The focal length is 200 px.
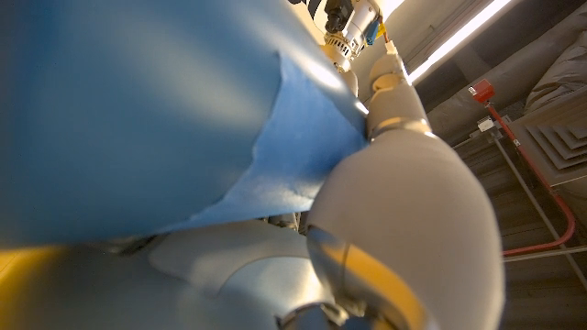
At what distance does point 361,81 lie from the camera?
410.1 cm

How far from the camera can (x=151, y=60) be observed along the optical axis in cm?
4.5

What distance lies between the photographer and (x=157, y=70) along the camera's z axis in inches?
1.77

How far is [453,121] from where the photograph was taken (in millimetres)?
2325

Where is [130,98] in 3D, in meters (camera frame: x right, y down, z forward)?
(-0.035, -0.014, 0.045)

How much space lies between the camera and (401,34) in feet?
11.02

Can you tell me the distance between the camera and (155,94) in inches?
1.77

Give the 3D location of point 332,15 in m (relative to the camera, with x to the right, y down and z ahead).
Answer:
(0.059, -0.199, 0.283)

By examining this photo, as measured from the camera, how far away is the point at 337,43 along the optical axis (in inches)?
11.94

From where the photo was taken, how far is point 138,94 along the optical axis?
0.04 metres

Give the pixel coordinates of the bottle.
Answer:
(138, 109)
